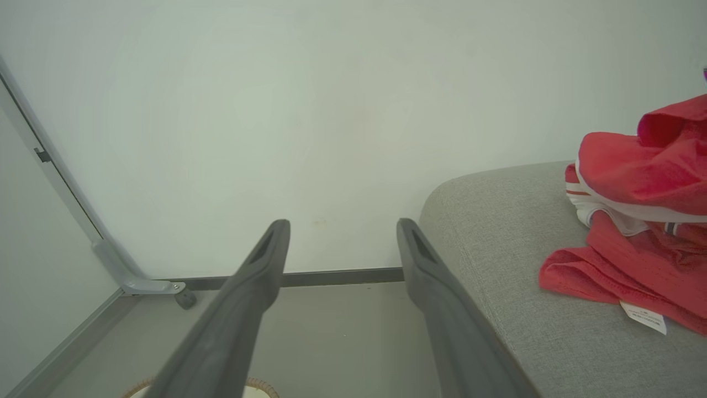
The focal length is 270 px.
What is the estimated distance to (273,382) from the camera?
0.566 meters

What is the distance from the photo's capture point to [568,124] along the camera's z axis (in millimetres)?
501

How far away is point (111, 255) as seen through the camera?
2.473ft

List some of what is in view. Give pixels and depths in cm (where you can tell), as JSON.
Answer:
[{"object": "clothing", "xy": [635, 221]}, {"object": "seat", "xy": [497, 232], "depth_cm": 33.8}]

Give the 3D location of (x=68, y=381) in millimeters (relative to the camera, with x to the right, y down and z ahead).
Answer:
(-709, 400, 618)

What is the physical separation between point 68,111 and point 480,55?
886 mm

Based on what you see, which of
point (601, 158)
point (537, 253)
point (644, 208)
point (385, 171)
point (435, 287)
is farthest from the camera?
point (385, 171)

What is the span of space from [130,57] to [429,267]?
0.726 m

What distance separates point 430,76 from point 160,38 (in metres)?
0.514

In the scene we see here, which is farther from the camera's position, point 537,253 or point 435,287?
point 537,253

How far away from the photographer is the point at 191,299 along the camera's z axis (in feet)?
2.551

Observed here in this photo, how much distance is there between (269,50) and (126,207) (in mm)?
577

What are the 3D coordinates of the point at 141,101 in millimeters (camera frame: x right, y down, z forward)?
(-458, -252, 562)

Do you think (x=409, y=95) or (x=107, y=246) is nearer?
(x=409, y=95)

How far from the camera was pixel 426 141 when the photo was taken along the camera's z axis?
1.795 ft

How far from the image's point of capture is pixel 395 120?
53.4 cm

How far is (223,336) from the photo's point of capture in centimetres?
6.6

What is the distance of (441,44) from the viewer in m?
0.459
